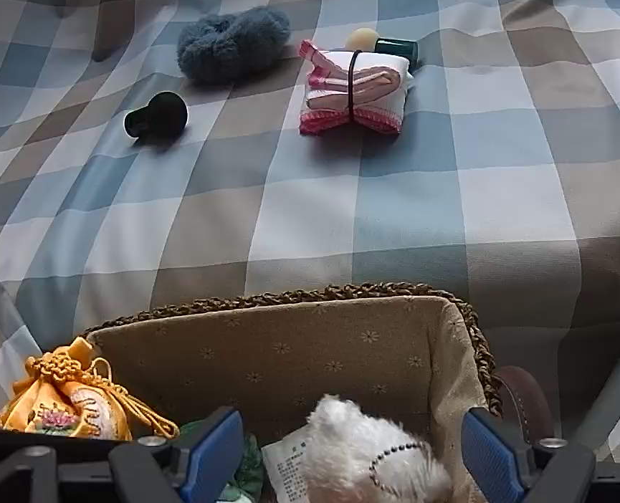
Query: please estimate depth for the black sponge brush at pixel <156, 118>
A) 42 cm B) 84 cm
Result: A
Query: Distance from the blue fluffy scrunchie at pixel <234, 45> to the black sponge brush at pixel <156, 118>?
A) 10 cm B) 16 cm C) 6 cm
Result: A
Query: Next, the distance between point <206, 173> and the pouch at pixel <69, 410>.
A) 94 cm B) 23 cm C) 46 cm D) 189 cm
Result: B
Query: What's the distance from my viewpoint to the pouch at pixel <69, 410>?
A) 10 cm B) 18 cm C) 36 cm
Result: B
Query: Which is closer: the basket at pixel <305, 297>, the blue fluffy scrunchie at pixel <234, 45>?
A) the basket B) the blue fluffy scrunchie
Result: A
